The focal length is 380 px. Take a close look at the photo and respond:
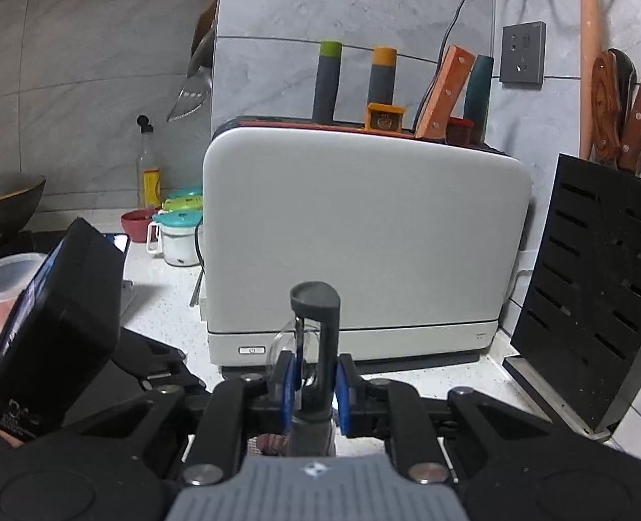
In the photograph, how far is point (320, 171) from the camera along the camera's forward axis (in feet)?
1.180

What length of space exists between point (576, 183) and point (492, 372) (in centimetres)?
28.4

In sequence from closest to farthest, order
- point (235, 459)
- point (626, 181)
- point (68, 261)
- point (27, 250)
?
point (235, 459)
point (68, 261)
point (626, 181)
point (27, 250)

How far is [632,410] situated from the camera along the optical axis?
268mm

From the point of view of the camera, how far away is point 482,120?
1.389 ft

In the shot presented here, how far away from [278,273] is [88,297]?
10.84 inches

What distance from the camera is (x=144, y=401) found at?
79 mm

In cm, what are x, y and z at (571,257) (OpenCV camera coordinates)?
(24.8, -0.4, 32.1)

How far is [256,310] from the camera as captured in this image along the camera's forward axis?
40.2 cm

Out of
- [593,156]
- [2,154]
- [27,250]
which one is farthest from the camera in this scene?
[2,154]

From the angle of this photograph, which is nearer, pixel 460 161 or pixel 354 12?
pixel 460 161

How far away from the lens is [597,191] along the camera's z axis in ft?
0.936

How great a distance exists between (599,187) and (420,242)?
20.3 cm

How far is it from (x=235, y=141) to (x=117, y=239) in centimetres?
31.9

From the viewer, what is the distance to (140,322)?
0.520 metres

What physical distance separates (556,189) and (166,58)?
90.0 cm

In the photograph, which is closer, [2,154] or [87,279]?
[87,279]

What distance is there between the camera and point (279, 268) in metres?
0.389

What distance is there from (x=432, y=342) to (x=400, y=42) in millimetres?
408

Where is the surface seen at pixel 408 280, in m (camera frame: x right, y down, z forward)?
(0.100, 0.023, 0.427)

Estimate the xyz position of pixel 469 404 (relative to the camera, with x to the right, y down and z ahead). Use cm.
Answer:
(3.5, 3.3, 8.0)

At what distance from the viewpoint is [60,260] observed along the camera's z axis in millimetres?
120
